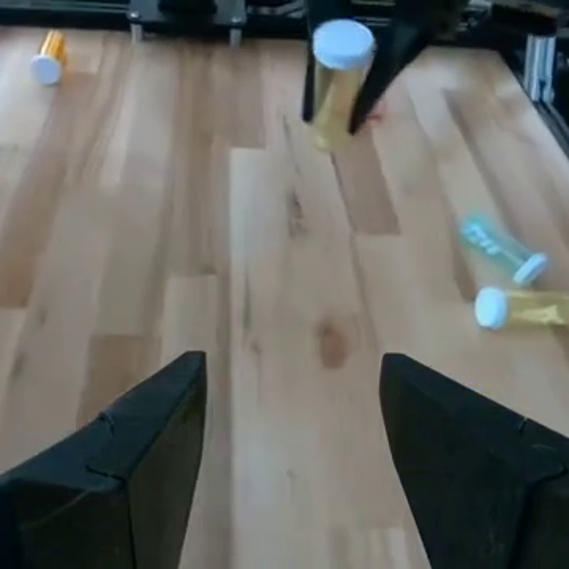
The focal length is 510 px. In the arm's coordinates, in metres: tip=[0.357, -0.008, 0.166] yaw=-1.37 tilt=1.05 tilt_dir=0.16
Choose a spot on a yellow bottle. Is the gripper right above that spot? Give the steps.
Yellow bottle: at (508, 308)
Going straight down, the gripper lands at: (255, 568)
Gap right in the picture: about 0.169 m
Gap up in the picture: about 0.153 m
Picture right, in the arm's axes = (cos(yaw), sin(yaw)) = (cos(-1.37), sin(-1.37)) = (0.199, -0.980)
Picture up, in the arm's axes = (-sin(yaw), cos(yaw)) = (0.980, 0.199)
Move = gap right * picture right + gap up * picture up = 0.169 * (0.199, -0.980) + 0.153 * (0.980, 0.199) = (0.184, -0.135) m
Goal = tip + move = (0.357, -0.008) + (0.184, -0.135) = (0.541, -0.143) m
Distance to move = sqrt(0.184^2 + (-0.135)^2) = 0.228 m
Lined up (within 0.02 m)? 0.228 >= 0.02, so no
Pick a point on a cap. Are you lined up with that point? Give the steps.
Cap: at (528, 271)
Going straight down, the gripper lands at: (255, 568)
Gap right in the picture: about 0.189 m
Gap up in the picture: about 0.181 m
Picture right, in the arm's axes = (cos(yaw), sin(yaw)) = (cos(-1.37), sin(-1.37)) = (0.199, -0.980)
Picture up, in the arm's axes = (-sin(yaw), cos(yaw)) = (0.980, 0.199)
Move = gap right * picture right + gap up * picture up = 0.189 * (0.199, -0.980) + 0.181 * (0.980, 0.199) = (0.215, -0.149) m
Goal = tip + move = (0.357, -0.008) + (0.215, -0.149) = (0.572, -0.157) m
Distance to move = sqrt(0.215^2 + (-0.149)^2) = 0.262 m
Lined up (within 0.02 m)? 0.262 >= 0.02, so no
